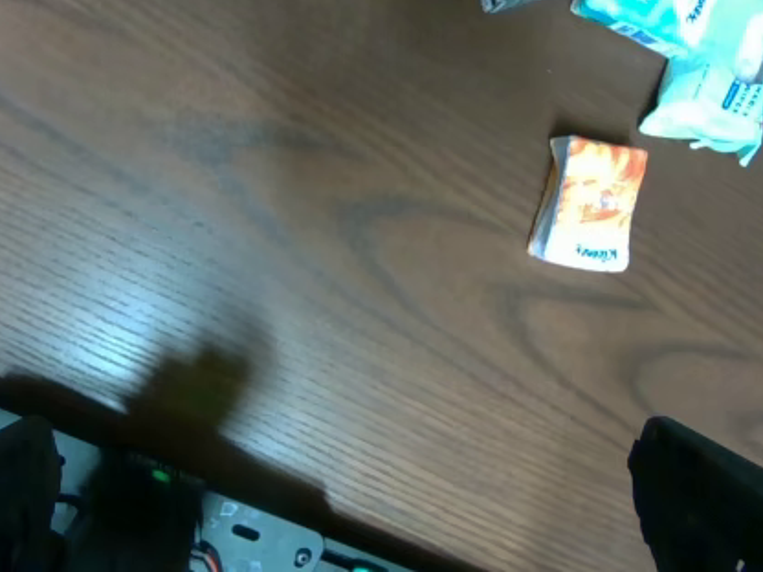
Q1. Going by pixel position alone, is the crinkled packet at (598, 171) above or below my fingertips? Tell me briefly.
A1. The crinkled packet at (598, 171) appears above the fingertips in the frame.

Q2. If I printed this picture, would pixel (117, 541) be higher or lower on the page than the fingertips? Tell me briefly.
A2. In the picture, pixel (117, 541) appears lower than the fingertips.

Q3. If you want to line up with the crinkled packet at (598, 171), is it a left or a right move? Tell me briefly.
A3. Right, no doubt.

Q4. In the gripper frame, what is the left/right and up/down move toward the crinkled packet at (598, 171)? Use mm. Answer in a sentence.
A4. Move 145 millimetres to the right and 38 millimetres down.

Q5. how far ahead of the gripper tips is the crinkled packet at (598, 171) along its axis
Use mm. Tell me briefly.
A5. 247 millimetres along the approach axis.

